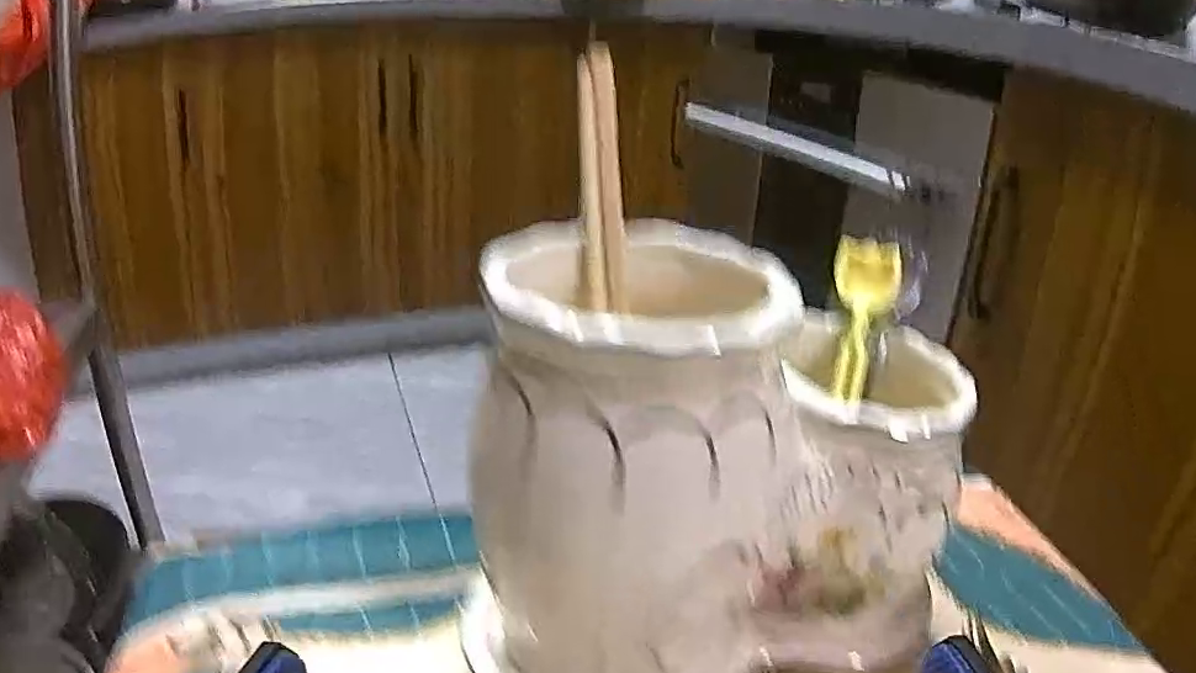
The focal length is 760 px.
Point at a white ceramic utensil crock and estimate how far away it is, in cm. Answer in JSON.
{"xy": [633, 443], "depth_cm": 17.9}
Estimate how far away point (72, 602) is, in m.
0.728
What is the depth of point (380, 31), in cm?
126.7
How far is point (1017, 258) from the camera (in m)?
0.609
